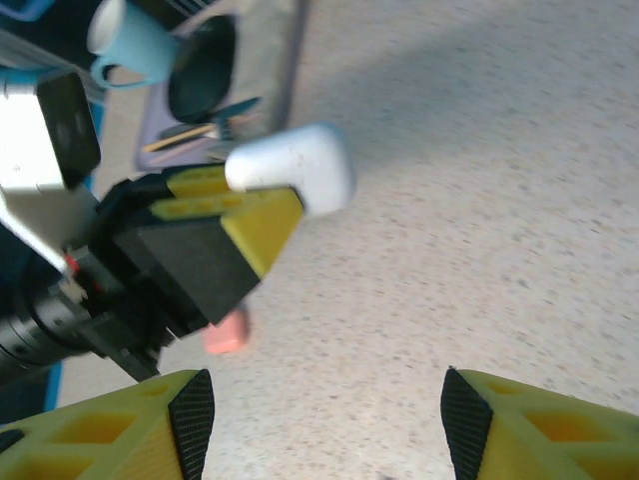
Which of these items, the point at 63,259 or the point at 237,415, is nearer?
the point at 63,259

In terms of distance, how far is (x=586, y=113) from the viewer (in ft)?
0.86

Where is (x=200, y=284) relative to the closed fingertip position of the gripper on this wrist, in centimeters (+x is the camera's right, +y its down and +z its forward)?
(-5.4, -1.7, 7.7)

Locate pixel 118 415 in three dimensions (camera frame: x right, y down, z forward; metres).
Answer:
(-0.037, 0.031, 0.070)

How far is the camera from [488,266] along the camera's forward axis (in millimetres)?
283

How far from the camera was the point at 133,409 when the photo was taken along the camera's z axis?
7.0cm

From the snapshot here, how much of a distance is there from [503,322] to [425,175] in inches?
5.13

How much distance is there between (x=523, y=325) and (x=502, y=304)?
1.9 cm

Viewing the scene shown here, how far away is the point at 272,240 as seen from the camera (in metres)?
0.17

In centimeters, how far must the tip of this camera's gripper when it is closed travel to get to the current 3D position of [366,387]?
24.8

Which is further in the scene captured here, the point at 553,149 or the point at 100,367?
the point at 100,367

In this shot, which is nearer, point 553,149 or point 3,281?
point 3,281

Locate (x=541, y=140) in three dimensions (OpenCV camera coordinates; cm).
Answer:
(15.7, -7.4, 27.6)

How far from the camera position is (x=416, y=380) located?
29.9cm

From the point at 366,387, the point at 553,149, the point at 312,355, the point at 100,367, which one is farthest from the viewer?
the point at 100,367

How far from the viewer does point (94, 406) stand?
7.1 centimetres

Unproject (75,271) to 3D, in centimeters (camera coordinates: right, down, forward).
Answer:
(-9.8, 1.1, 15.5)

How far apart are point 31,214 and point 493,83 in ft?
1.03

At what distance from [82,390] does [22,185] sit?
59.0 centimetres

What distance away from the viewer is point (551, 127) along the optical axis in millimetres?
274

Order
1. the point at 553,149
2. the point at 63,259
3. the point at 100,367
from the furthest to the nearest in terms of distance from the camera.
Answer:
1. the point at 100,367
2. the point at 553,149
3. the point at 63,259

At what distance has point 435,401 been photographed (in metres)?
0.29

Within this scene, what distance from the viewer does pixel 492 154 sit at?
29.5cm

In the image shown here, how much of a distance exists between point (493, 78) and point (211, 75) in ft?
1.19

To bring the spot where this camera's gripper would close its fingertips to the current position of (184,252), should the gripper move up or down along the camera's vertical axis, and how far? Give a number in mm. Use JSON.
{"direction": "up", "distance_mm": 31}

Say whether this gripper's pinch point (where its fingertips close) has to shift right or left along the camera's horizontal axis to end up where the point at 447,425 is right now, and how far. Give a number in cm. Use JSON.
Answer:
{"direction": "right", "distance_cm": 2.8}

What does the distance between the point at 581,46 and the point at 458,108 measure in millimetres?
89
